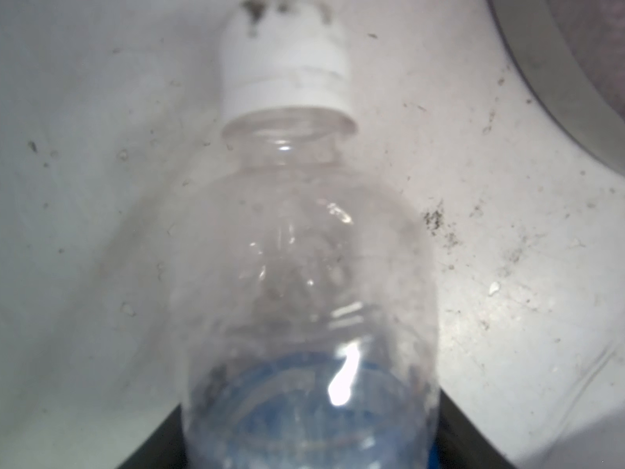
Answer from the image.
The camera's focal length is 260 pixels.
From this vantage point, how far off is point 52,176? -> 9.5 cm.
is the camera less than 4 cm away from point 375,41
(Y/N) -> N.
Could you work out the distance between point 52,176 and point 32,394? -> 8.0 cm.
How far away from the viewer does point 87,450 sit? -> 11.0 cm.
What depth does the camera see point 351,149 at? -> 9.3 cm.
